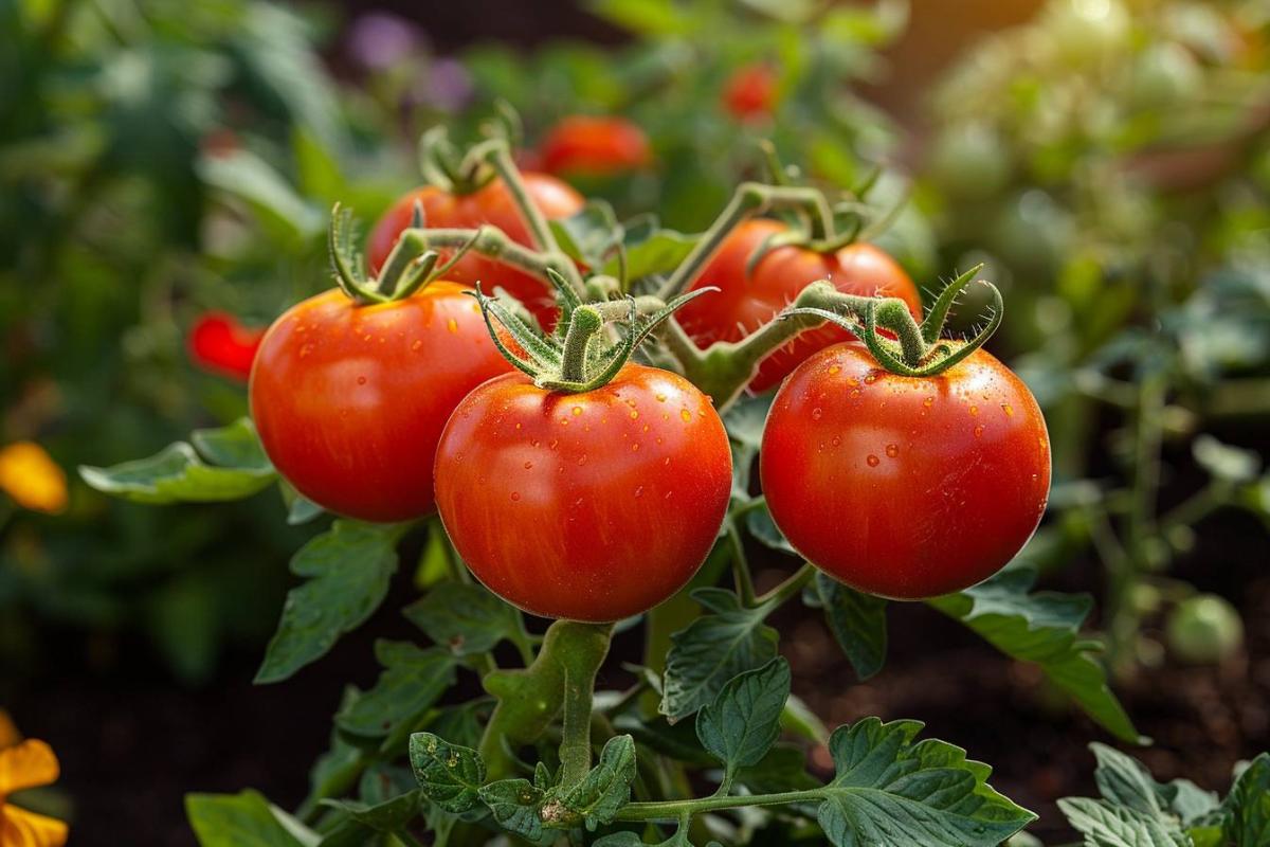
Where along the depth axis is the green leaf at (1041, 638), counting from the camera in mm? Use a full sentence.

Relative to the camera, the green leaf at (1041, 638) sits at a depth of 561 mm.

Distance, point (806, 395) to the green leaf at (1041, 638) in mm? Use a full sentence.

As the crow flies, point (806, 395) to the green leaf at (1041, 638) is 106 mm.

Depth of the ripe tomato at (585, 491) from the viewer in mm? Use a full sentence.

The z-distance from the camera to the ripe tomato at (585, 491) is 493 mm.

